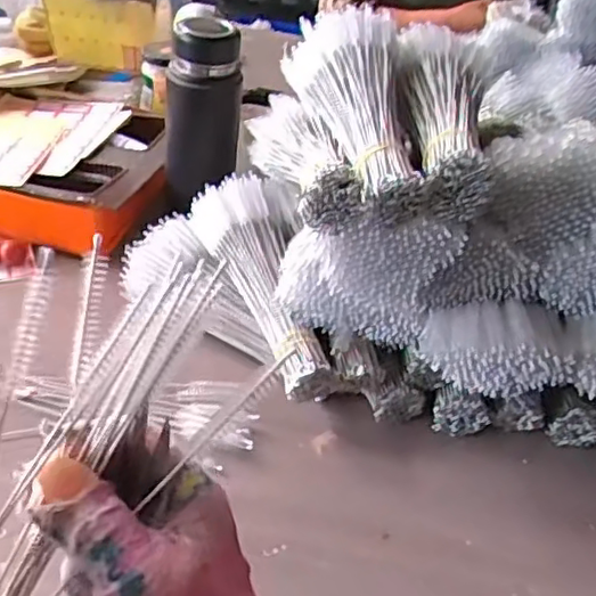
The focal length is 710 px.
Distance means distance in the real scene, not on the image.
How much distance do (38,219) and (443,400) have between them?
1.490ft

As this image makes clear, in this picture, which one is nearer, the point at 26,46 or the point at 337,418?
the point at 337,418

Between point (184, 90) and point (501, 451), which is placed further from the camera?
point (184, 90)

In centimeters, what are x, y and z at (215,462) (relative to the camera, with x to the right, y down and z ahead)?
(-6.7, 13.3, 57.4)

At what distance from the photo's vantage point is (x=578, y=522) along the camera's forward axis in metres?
0.59

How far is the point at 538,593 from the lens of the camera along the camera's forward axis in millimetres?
532

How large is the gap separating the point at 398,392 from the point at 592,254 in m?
0.20

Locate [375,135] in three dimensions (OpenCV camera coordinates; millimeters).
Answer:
(58, -122, 529)

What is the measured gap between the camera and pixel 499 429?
0.64 m

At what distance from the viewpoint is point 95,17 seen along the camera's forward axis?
42.43 inches

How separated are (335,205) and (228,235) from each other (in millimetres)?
201

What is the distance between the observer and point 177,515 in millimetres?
270

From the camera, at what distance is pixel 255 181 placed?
0.71 metres

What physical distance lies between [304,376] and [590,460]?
0.27 metres

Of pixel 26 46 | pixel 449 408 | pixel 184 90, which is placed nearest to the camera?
pixel 449 408

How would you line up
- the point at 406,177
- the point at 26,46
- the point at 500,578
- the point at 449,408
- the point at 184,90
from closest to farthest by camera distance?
the point at 406,177
the point at 500,578
the point at 449,408
the point at 184,90
the point at 26,46

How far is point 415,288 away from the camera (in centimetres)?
53.7

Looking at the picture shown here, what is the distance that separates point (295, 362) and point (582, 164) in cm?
27.0

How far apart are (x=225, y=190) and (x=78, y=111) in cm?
32.3

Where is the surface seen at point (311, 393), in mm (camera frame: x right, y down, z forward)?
(12, 81, 598)

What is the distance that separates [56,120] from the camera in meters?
0.89

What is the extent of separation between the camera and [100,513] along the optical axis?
257mm

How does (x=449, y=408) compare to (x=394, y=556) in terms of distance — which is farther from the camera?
(x=449, y=408)
